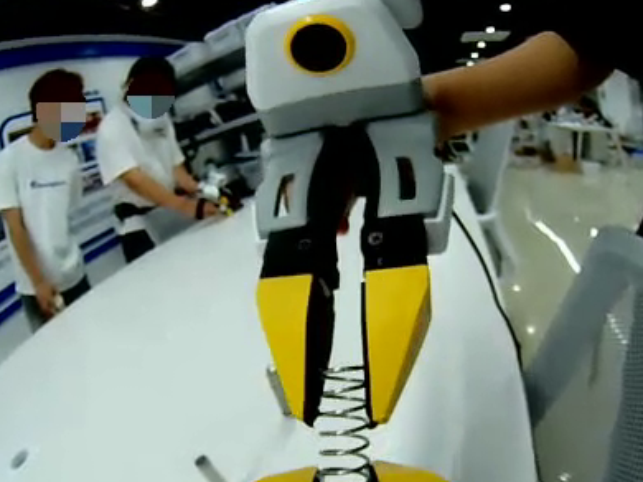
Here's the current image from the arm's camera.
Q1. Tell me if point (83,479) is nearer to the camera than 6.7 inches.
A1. No.

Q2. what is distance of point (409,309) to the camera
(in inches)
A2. 4 inches.

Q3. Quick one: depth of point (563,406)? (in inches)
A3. 9 inches.

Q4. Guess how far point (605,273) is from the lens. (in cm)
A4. 20 centimeters.

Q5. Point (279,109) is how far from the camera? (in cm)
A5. 15 centimeters.

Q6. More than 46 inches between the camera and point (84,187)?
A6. Yes.

